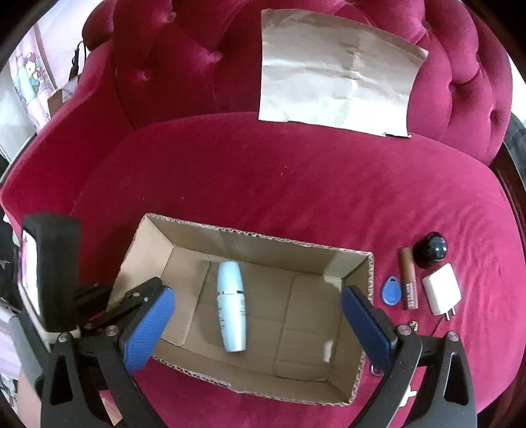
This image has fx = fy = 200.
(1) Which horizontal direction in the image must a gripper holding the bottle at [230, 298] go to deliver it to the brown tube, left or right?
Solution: right
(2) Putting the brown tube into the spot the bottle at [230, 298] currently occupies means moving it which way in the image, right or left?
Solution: left
